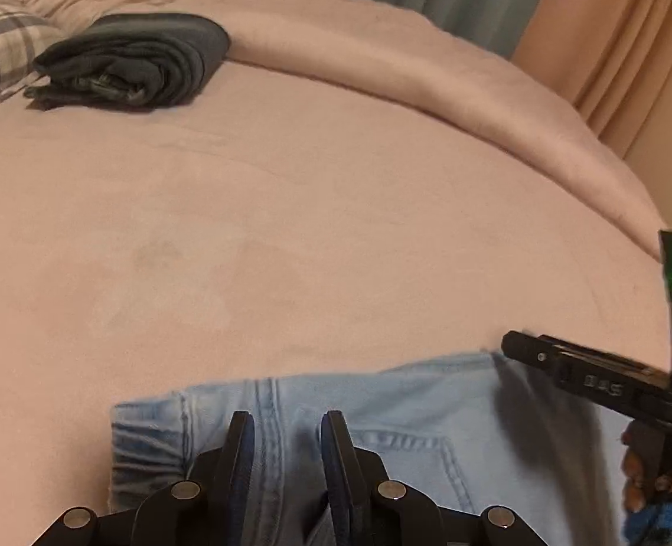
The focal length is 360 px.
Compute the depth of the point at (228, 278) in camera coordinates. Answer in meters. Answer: 0.218m
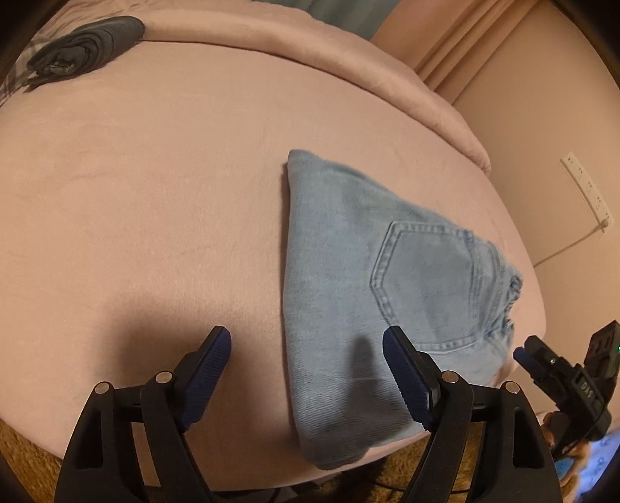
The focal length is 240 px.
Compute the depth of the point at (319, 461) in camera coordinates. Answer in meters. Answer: 0.091m
